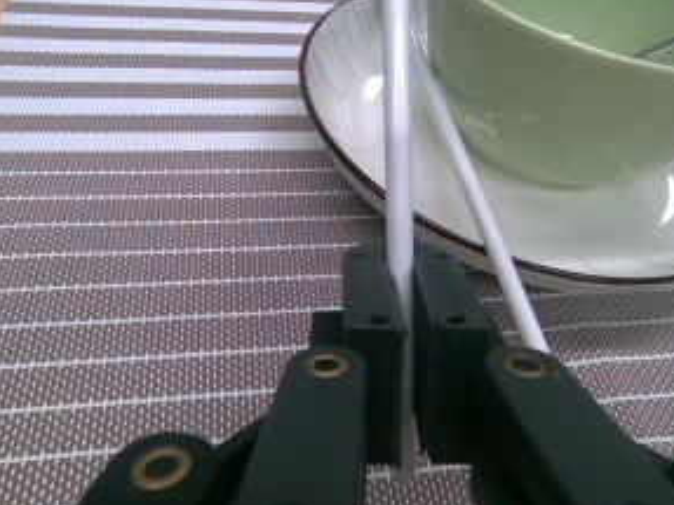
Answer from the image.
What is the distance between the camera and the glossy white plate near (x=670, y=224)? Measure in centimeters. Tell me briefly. 18.5 cm from the camera.
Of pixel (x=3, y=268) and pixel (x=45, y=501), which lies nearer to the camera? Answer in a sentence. Pixel (x=45, y=501) sits closer.
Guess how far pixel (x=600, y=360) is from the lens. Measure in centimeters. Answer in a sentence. It's 15.8 cm away.
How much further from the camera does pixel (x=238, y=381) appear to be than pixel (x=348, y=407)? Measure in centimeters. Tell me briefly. Estimated 8.0 cm.
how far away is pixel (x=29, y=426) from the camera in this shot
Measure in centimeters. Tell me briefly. About 13.0 cm.
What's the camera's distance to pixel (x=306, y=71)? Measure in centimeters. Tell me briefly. Roughly 18.2 cm from the viewpoint.
